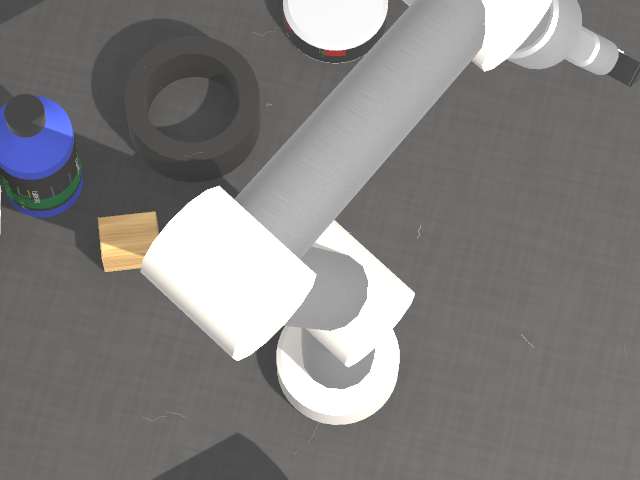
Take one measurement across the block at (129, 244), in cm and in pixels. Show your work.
Actual size: about 4.4 cm
Endpoints: (126, 214), (132, 268)
Apparent size = sqrt((132 - 126)^2 + (268 - 214)^2) = 54 px
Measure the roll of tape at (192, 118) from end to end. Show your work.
Actual size: about 11.5 cm
Endpoints: (192, 36), (192, 181)
Apparent size = 181 - 36 = 145 px
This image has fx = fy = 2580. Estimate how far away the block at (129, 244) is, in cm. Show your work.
Depth = focal length * actual size / apparent size = 2580 * 4.4 / 54 = 210.2 cm
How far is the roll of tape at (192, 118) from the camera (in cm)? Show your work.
Depth = focal length * actual size / apparent size = 2580 * 11.5 / 145 = 204.6 cm
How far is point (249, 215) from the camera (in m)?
1.550
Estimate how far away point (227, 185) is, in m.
2.056
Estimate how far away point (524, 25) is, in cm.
174.5
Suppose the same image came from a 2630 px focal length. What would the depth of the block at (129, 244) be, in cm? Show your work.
Depth = focal length * actual size / apparent size = 2630 * 4.4 / 54 = 214.3 cm
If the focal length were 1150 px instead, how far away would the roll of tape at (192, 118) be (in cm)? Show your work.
Depth = focal length * actual size / apparent size = 1150 * 11.5 / 145 = 91.2 cm
